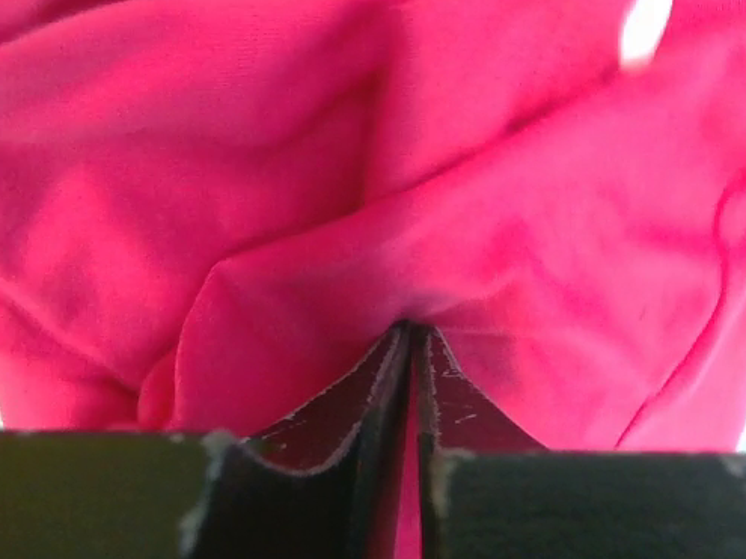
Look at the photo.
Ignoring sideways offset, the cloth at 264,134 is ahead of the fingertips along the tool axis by 1.8 centimeters.
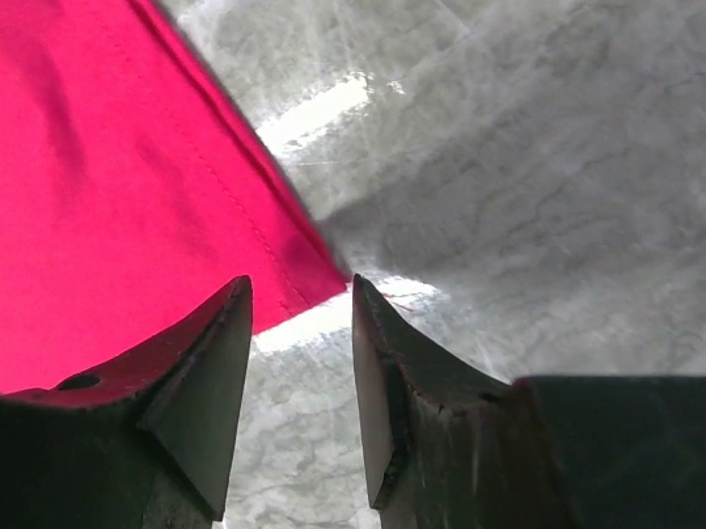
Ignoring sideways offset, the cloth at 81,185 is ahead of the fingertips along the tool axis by 4.8 centimeters.
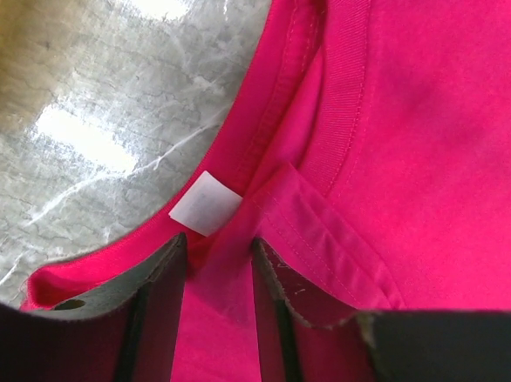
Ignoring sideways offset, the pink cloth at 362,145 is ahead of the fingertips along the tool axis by 3.9 centimeters.
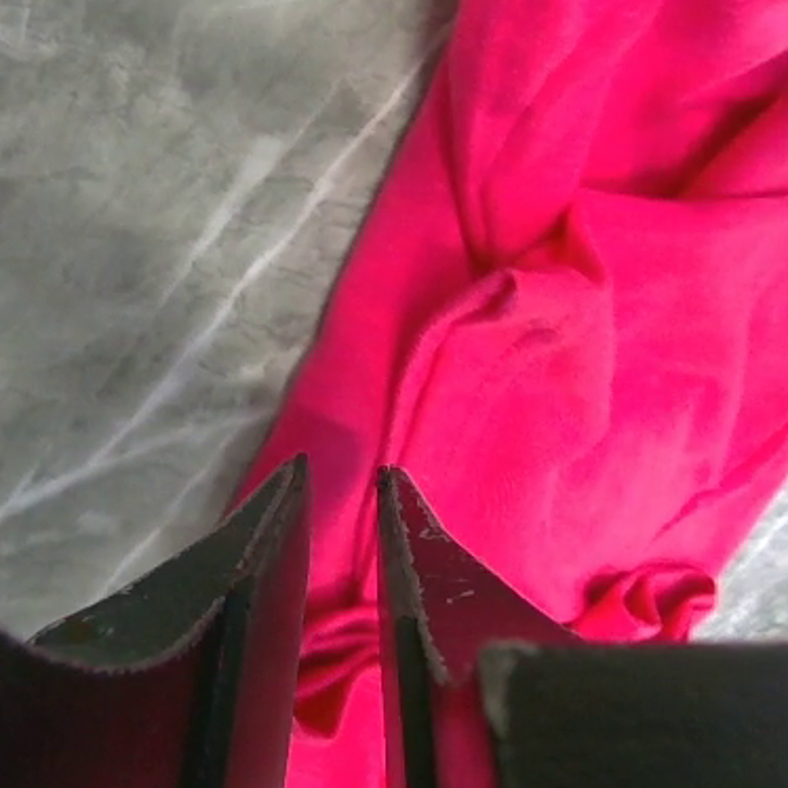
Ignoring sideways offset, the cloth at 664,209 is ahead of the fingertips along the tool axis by 6.3 centimeters.
